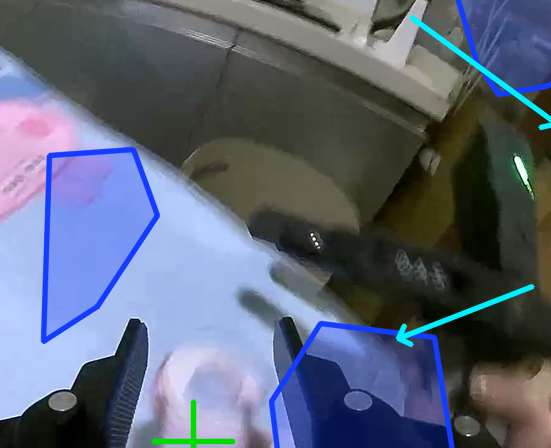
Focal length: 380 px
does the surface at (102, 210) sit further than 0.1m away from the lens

yes

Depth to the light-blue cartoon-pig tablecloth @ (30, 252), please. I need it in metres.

0.207

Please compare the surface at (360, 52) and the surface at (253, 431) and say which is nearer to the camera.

surface at (253, 431)

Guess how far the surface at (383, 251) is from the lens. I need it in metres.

0.144

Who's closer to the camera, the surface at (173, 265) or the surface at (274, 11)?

surface at (173, 265)

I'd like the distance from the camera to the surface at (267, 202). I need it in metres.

0.508

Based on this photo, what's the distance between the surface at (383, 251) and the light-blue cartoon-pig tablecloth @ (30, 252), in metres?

0.209

